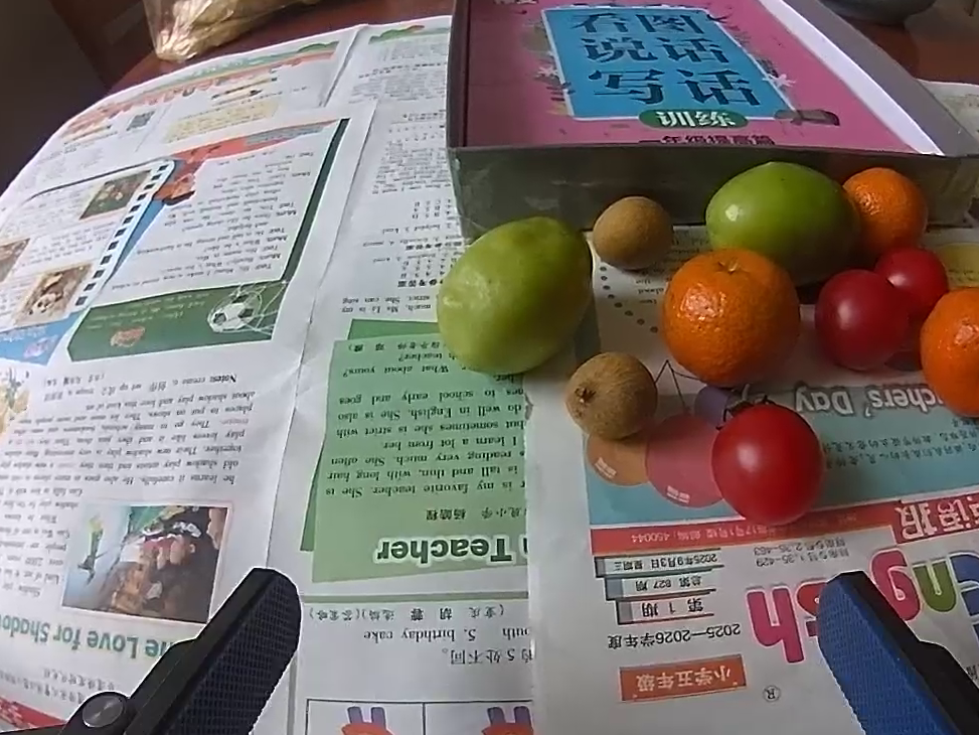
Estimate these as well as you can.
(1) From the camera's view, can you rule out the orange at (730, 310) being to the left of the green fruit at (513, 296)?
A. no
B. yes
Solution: B. yes
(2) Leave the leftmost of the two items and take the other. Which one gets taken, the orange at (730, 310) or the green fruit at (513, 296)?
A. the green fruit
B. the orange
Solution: B. the orange
